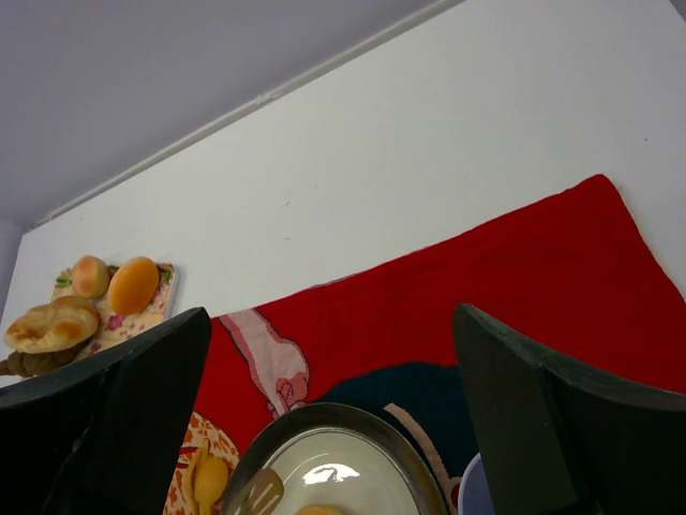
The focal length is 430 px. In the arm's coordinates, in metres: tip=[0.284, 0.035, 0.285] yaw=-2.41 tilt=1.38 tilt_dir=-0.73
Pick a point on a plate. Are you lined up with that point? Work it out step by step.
Plate: at (334, 455)
Where the gripper would land if lowered vertically: (485, 407)
Offset right in the picture ~ -0.137 m
Offset up in the picture ~ -0.033 m
Picture right, in the arm's axes = (cos(yaw), sin(yaw)) = (cos(-2.41), sin(-2.41)) = (-0.744, -0.668)
Picture up, in the arm's axes = (-sin(yaw), cos(yaw)) = (0.668, -0.744)
Move = offset right * picture right + offset up * picture up = -0.137 * (-0.744, -0.668) + (-0.033) * (0.668, -0.744) = (0.080, 0.116) m
Target = tip + move = (0.284, 0.035) + (0.080, 0.116) = (0.364, 0.151) m
Length of the move = sqrt(0.080**2 + 0.116**2) = 0.141 m
Lined up (within 0.02 m)? 0.141 >= 0.02, so no
